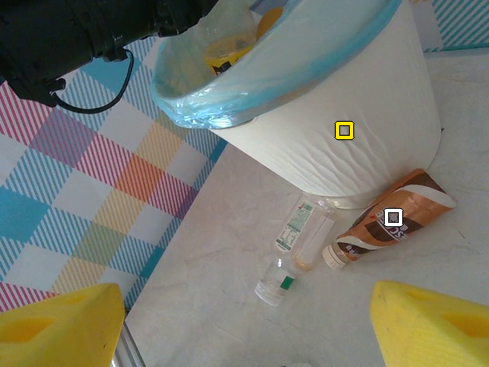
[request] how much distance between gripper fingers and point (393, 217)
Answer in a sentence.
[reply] The gap between the jaw tips and point (393, 217) is about 30.1 cm.
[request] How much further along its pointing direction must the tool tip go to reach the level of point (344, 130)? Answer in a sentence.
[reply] The approach-axis offset between the TCP and point (344, 130) is 21.2 cm.
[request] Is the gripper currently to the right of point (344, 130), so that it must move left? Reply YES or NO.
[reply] NO
